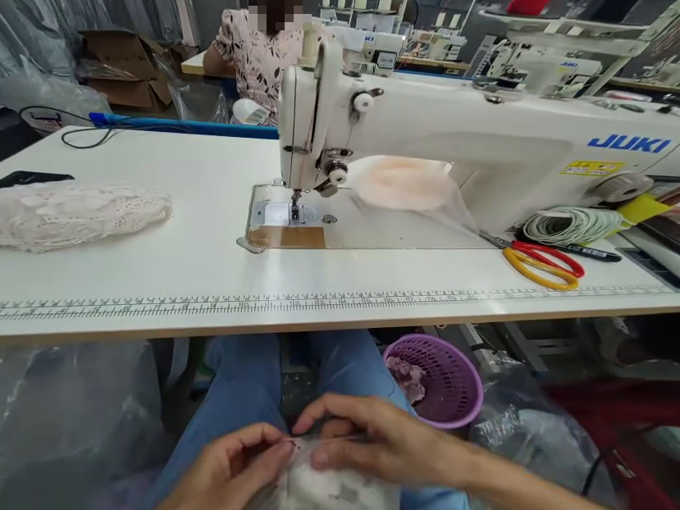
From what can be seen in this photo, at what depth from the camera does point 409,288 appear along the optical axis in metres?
0.313

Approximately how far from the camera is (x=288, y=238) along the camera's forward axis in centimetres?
33.4

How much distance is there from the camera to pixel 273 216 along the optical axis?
35.7cm

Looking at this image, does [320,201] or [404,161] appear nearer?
[320,201]

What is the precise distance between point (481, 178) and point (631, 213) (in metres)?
0.202

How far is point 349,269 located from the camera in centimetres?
31.4

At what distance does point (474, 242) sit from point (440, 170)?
19.5 cm

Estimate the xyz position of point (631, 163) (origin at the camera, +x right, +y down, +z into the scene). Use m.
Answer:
(0.324, -0.138, 0.308)

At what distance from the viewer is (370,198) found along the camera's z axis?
1.357 feet

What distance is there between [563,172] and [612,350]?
136.9 cm

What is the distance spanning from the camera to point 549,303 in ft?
1.126

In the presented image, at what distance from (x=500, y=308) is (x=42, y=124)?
2.408 metres

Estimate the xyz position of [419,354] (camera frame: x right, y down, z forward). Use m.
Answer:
(0.272, 0.460, 0.967)

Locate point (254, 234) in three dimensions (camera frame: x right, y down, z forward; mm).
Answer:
(-114, -36, 327)

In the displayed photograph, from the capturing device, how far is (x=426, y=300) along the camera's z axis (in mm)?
305

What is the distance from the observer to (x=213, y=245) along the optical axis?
302 millimetres

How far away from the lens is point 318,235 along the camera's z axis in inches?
13.60

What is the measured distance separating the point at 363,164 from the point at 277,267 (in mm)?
294

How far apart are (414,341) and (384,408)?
77.6 centimetres
